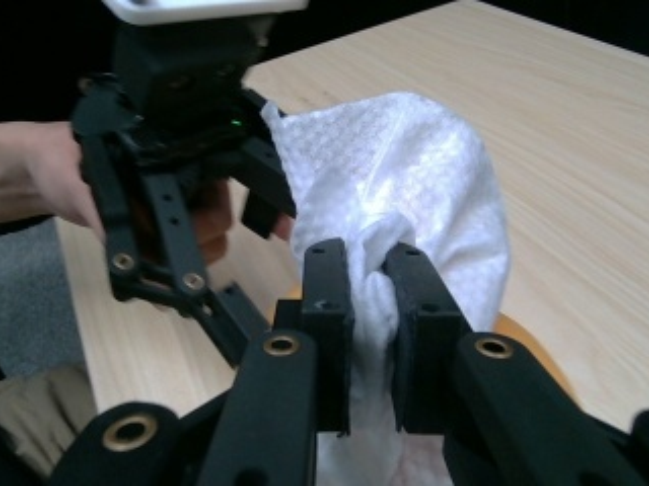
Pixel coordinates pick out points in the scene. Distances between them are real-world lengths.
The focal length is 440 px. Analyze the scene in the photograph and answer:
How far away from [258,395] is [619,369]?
0.250m

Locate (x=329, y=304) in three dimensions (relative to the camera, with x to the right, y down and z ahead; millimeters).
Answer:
(1, 10, 74)

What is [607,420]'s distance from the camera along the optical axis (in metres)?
0.218

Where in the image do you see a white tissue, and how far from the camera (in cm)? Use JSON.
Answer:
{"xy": [406, 183], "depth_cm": 10.7}

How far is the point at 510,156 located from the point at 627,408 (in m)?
0.215

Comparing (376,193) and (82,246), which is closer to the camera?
(376,193)

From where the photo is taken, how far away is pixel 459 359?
6.5 cm

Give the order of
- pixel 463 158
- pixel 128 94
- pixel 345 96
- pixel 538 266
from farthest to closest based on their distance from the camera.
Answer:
1. pixel 345 96
2. pixel 538 266
3. pixel 128 94
4. pixel 463 158

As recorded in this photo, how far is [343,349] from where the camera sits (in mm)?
73

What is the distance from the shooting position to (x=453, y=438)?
7.0 centimetres

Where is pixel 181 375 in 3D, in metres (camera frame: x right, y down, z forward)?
(-0.082, 0.077, 0.253)

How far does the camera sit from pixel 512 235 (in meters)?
0.309

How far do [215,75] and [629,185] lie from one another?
1.059ft

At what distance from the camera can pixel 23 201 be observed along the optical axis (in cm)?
24.1

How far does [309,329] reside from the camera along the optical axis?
7.3cm

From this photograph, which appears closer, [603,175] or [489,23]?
[603,175]

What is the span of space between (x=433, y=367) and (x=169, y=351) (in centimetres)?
22.6

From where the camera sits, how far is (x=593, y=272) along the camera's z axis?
0.281 m
